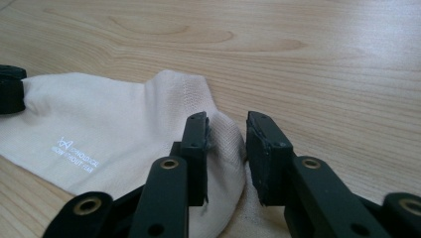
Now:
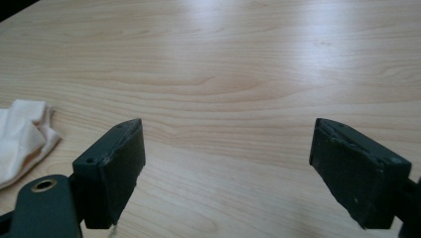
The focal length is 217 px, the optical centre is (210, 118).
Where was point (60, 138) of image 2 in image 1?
out of view
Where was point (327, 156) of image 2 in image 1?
on the gripper
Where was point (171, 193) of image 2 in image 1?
out of view
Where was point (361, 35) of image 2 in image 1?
out of view
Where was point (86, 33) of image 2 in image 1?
[153, 23]
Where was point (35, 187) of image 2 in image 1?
on the gripper
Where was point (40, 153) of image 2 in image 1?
out of view
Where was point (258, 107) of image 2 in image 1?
out of view
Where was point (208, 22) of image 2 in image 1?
out of view
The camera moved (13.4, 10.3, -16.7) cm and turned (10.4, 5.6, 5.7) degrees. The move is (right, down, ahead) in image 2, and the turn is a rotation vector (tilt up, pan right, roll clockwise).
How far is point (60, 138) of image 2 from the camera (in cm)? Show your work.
Same point in image 1: out of view, so can't triangulate
Estimated depth ≈ 20.1 cm
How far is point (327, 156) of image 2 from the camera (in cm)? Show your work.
Same point in image 1: it moves with the camera, so can't triangulate
Estimated depth ≈ 8.4 cm
